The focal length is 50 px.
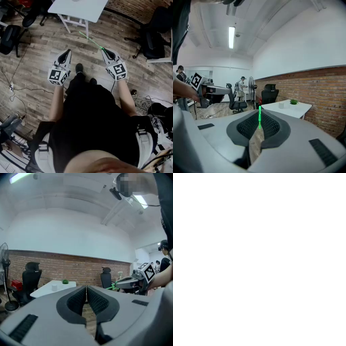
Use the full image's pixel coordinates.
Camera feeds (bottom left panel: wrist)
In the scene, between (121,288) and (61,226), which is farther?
(61,226)

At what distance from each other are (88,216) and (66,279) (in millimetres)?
2201

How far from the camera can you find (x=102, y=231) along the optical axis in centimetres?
162.1

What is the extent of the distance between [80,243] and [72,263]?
57.7 cm

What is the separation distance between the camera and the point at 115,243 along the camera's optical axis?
5.706 ft

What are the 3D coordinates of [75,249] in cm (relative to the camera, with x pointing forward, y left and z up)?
(126.5, 27.0, 26.3)

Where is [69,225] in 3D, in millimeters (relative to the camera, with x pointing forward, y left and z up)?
(1294, 498, 1013)

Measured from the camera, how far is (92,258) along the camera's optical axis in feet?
5.008

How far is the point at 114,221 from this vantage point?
1.799 metres

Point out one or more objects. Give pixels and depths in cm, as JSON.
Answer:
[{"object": "cup", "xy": [54, 287], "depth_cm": 61.4}, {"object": "brick wall", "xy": [78, 269], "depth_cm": 135.2}]

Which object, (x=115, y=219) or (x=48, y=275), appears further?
(x=115, y=219)

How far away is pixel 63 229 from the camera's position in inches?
48.39

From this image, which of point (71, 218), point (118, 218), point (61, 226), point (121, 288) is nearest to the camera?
point (121, 288)

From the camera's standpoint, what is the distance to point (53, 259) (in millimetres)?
1181

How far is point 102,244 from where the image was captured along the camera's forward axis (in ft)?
5.059

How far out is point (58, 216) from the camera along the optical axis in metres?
1.226

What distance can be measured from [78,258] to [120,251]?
1.646m

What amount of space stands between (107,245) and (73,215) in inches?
61.48
